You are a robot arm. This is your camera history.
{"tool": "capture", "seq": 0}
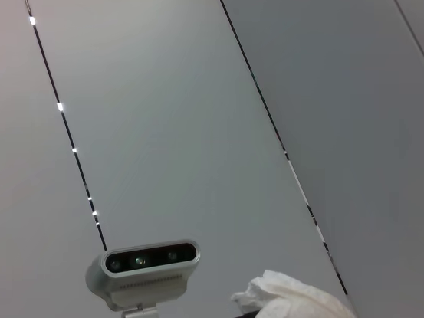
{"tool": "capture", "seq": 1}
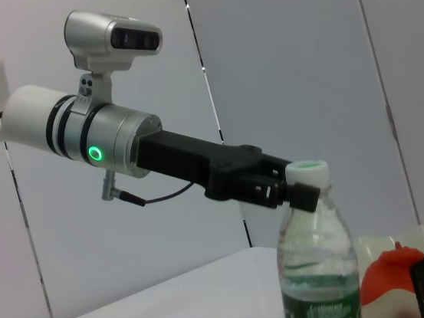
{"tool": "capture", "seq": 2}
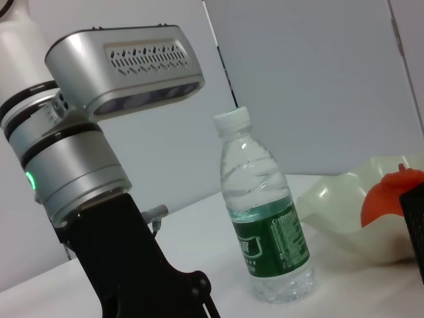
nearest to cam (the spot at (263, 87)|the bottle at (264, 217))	The bottle at (264, 217).
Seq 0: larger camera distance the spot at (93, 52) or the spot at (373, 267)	The spot at (93, 52).
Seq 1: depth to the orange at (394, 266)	0.447 m.
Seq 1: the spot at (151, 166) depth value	0.382 m.
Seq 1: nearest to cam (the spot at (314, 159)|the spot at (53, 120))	The spot at (53, 120).
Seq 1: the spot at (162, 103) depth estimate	0.933 m.
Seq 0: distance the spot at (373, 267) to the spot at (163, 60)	0.577 m.
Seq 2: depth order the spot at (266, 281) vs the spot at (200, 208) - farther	The spot at (200, 208).
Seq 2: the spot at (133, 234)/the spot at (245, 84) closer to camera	The spot at (133, 234).
